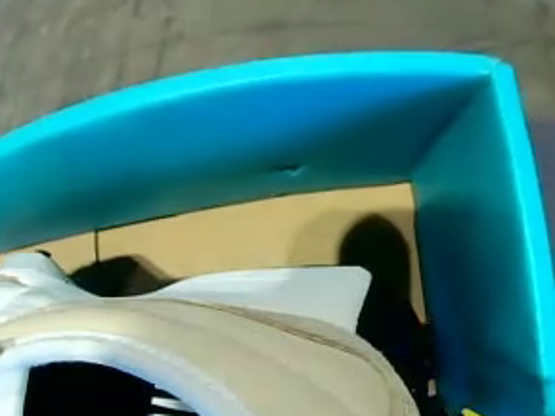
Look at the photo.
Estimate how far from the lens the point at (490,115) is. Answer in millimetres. Estimated at 110 mm.
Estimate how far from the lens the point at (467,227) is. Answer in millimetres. Estimated at 142 mm.
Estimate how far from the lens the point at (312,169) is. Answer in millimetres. Estimated at 200 mm.
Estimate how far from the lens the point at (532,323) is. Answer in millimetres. Estimated at 92 mm.
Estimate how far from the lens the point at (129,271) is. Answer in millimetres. Estimated at 253 mm.
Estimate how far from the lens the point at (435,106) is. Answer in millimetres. Estimated at 133 mm.
